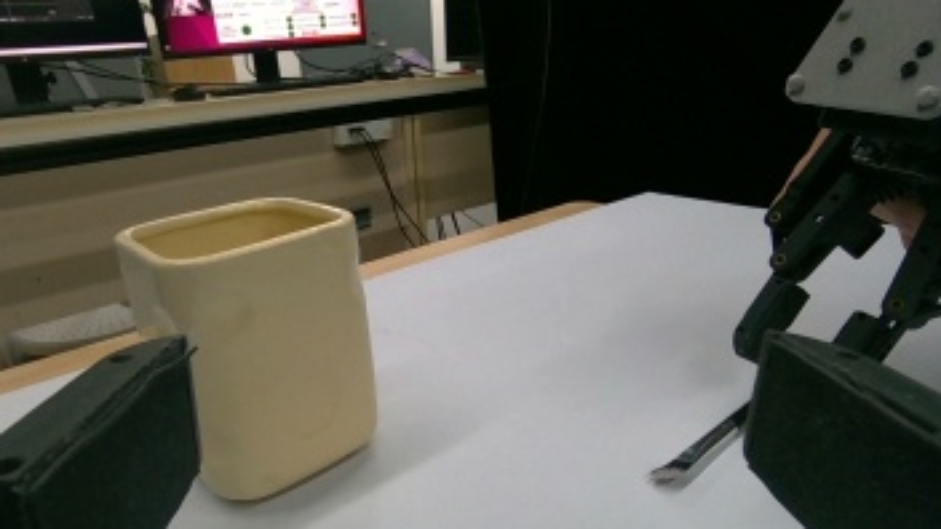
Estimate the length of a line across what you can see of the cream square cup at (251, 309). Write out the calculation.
Physical size ≈ 13.4 cm
Edges: (229, 203), (289, 488)
Size in the image = √((289 - 229)² + (488 - 203)²) = 291 px
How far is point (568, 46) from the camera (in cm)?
149.6
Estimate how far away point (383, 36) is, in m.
2.658
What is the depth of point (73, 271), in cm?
131.0
